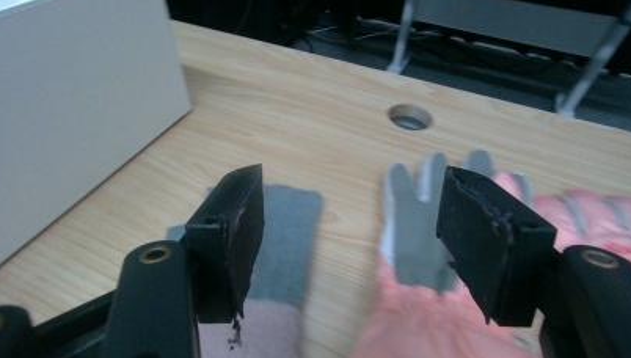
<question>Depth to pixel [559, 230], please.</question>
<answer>Approx. 9.3 inches</answer>
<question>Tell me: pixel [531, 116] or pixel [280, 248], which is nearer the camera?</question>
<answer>Pixel [280, 248]</answer>
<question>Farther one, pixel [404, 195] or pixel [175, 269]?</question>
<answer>Pixel [404, 195]</answer>
